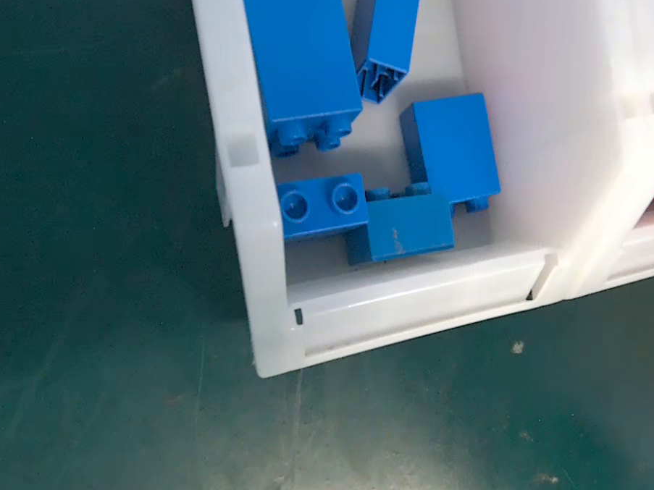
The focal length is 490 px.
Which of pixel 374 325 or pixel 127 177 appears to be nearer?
pixel 374 325

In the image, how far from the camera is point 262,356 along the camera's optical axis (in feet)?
0.489

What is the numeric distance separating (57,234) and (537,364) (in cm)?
19.8

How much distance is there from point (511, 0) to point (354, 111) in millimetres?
69

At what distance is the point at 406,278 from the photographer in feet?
0.516

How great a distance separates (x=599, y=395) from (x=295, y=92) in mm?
191

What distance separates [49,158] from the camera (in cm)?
17.8

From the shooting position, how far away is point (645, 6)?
0.451ft

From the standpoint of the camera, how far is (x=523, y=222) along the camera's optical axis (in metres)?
0.183

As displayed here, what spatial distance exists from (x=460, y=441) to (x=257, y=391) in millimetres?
90

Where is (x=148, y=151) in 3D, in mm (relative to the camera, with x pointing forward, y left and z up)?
(184, 61, 30)

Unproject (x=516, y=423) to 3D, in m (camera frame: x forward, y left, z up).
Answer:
(0.209, -0.087, -0.076)

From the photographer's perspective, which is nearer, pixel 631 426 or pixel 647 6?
pixel 647 6

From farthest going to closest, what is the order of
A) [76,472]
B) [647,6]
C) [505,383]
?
[505,383] > [76,472] > [647,6]

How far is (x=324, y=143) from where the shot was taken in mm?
185

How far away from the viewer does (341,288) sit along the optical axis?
0.154m

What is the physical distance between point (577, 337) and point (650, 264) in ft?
0.158

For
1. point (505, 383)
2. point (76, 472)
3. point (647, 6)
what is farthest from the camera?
point (505, 383)

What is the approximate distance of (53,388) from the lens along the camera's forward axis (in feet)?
0.572

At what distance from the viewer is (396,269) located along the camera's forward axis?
16.9 cm

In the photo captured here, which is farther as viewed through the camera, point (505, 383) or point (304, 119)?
point (505, 383)

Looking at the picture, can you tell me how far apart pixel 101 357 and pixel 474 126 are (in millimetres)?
159

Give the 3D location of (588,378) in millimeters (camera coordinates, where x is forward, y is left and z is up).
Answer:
(217, -127, -60)
